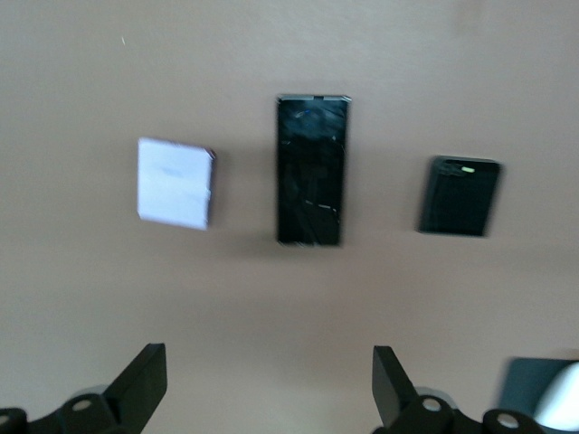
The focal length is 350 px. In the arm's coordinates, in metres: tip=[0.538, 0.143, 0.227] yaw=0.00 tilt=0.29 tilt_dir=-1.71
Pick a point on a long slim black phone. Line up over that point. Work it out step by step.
Long slim black phone: pixel (312, 121)
Where the gripper would land: (290, 201)
Gap right in the image ≈ 0.023 m
Gap up in the image ≈ 0.082 m
Image right, in the arm's axes = (cos(yaw), sin(yaw)) = (cos(0.00), sin(0.00)) = (1.000, 0.000)
Image up, in the arm's axes = (-sin(yaw), cos(yaw)) = (0.000, 1.000)
Move = gap right × image right + gap up × image up = 0.023 × (1.000, 0.000) + 0.082 × (0.000, 1.000) = (0.023, 0.082) m
New position = tip + move = (0.538, 0.143) + (0.023, 0.082) = (0.561, 0.225) m
Distance to move = √(0.023² + 0.082²) = 0.085 m
Lined up before the move (within 0.02 m)? 0.085 ≥ 0.02, so no
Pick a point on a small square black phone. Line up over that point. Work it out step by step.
Small square black phone: pixel (461, 185)
Where the gripper would land: (290, 201)
Gap right in the image ≈ 0.176 m
Gap up in the image ≈ 0.017 m
Image right, in the arm's axes = (cos(yaw), sin(yaw)) = (cos(0.00), sin(0.00)) = (1.000, 0.000)
Image up, in the arm's axes = (-sin(yaw), cos(yaw)) = (0.000, 1.000)
Move = gap right × image right + gap up × image up = 0.176 × (1.000, 0.000) + 0.017 × (0.000, 1.000) = (0.176, 0.017) m
New position = tip + move = (0.538, 0.143) + (0.176, 0.017) = (0.714, 0.160) m
Distance to move = √(0.176² + 0.017²) = 0.177 m
Lined up before the move (within 0.02 m)? 0.177 ≥ 0.02, so no
